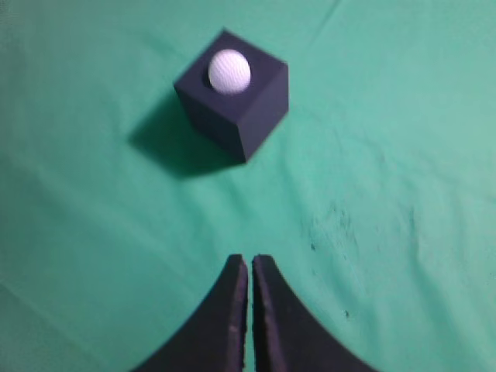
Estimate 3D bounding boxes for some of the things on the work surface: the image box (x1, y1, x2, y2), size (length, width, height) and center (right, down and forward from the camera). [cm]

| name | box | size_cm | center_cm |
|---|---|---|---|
| black box | [174, 29, 288, 162] | [8.6, 8.3, 8.5] | [-1.3, -8.7, 39.8] |

